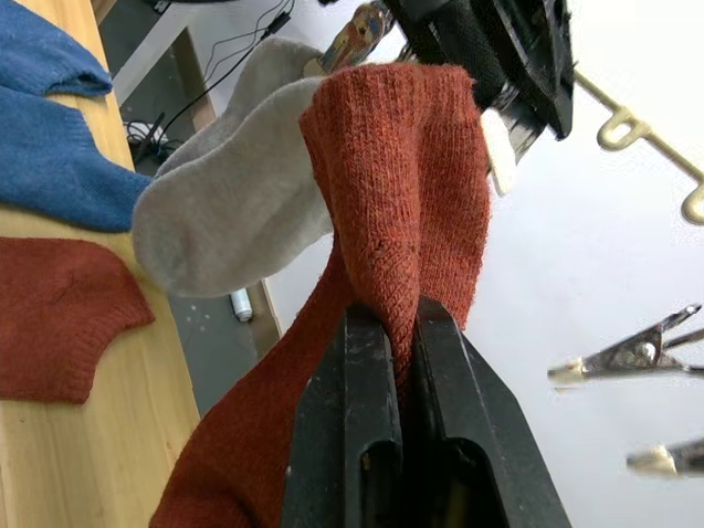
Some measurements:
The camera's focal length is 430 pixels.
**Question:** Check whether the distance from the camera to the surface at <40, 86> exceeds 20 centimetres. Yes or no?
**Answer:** yes

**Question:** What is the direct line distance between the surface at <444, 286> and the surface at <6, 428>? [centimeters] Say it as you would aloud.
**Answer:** twenty-two centimetres

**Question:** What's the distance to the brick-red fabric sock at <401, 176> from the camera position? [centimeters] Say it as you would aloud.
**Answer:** nine centimetres

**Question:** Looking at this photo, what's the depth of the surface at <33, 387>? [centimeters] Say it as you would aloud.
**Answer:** twenty-one centimetres

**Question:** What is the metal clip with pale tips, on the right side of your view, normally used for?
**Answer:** It is normally used to grip and hold things in place, such as clothing on a hanger.

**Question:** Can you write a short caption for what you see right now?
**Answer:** A black gripper holds a piece of rust-coloured knit clothing, with more knitwear hanging and lying nearby.

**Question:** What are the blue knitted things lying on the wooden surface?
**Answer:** Blue socks

